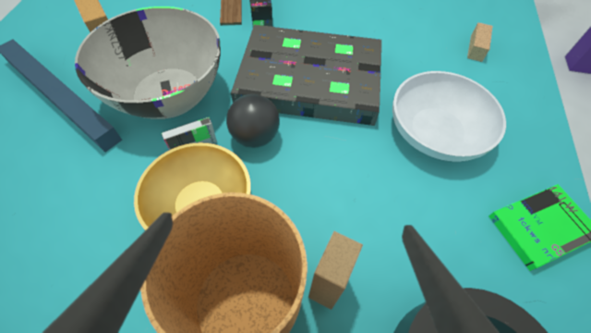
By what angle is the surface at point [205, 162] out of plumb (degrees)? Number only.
48

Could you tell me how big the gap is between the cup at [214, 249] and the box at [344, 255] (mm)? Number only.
7

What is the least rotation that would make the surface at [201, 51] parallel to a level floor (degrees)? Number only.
59

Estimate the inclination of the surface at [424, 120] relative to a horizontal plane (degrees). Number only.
0

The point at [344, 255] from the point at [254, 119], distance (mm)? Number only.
166

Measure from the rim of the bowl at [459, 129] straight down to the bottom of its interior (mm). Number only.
31

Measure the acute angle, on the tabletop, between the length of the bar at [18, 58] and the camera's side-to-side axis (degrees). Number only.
40

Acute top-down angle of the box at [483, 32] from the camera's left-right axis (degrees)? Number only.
69

